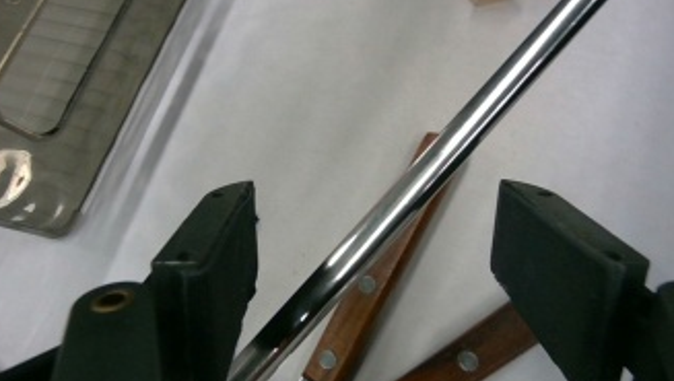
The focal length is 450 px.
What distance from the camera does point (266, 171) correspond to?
18.4cm

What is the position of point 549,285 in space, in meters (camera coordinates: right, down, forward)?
(0.037, 0.017, 0.078)

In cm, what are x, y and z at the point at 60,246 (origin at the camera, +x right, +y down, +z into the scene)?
(-11.9, 2.4, 19.2)

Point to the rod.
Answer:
(510, 68)

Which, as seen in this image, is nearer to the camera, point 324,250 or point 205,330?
point 205,330

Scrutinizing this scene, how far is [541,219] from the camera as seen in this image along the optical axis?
0.262 feet

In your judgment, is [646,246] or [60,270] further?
[60,270]

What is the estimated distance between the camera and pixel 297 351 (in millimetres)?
160

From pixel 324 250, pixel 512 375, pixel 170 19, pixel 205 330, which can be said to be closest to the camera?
pixel 205 330

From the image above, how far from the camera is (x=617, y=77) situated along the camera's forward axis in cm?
16.8

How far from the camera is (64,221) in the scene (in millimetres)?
187

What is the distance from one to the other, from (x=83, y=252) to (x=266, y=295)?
0.085 m

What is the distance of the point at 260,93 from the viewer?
197 millimetres

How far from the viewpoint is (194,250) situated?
7.0 centimetres

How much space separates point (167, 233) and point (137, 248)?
1.4cm

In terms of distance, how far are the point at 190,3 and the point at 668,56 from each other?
0.211m

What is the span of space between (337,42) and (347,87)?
2.4cm

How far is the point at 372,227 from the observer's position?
0.250 ft
